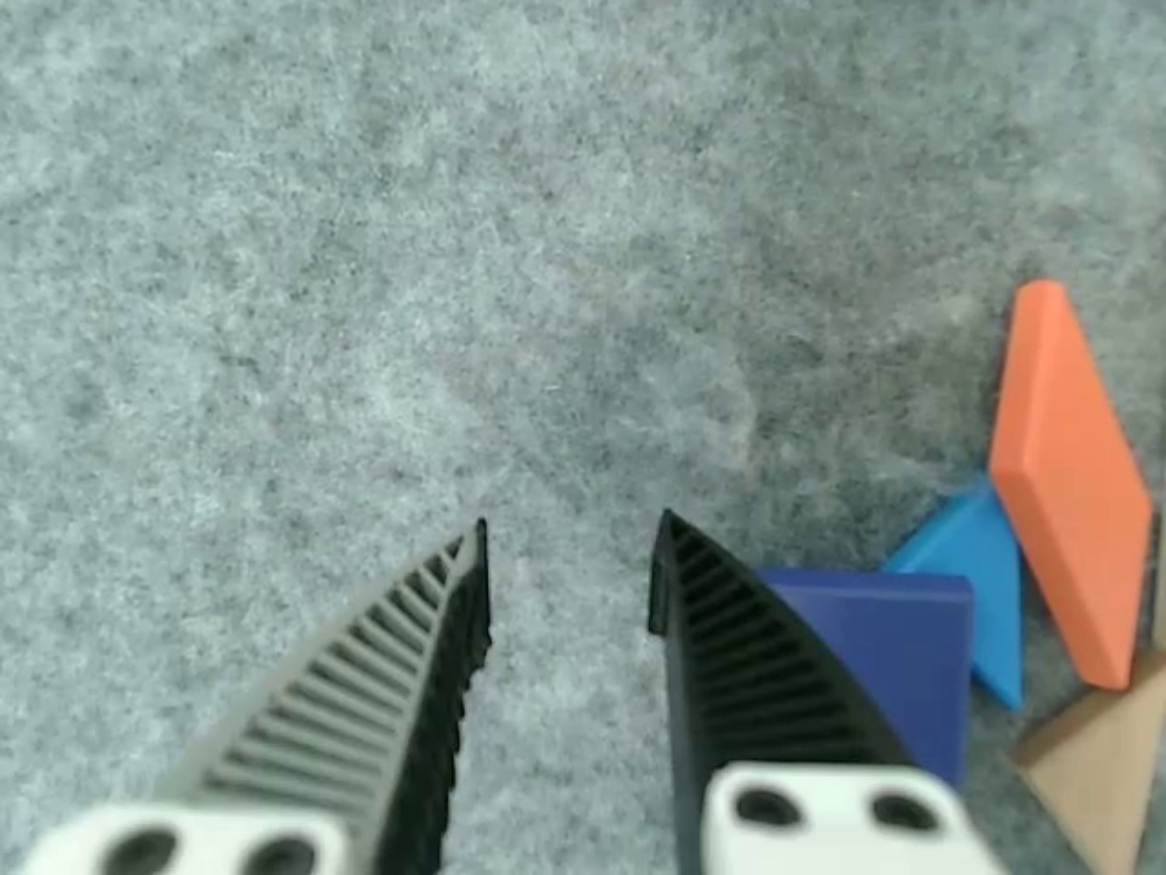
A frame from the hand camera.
In a Cartesian frame with y pointing up over the image, would subtracting the y of the tan triangle @ 1086,764 from the y of the orange parallelogram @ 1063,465 give a negative or positive number? -> positive
A scanner reads this picture one horizontal line at a time, beginning with the bottom line. Which of the tan triangle @ 1086,764 or the orange parallelogram does it reach first? -> the tan triangle
If this photo were printed on thin paper and viewed from the printed side, on which side would the small blue triangle @ 970,538 be: left or right? -> right
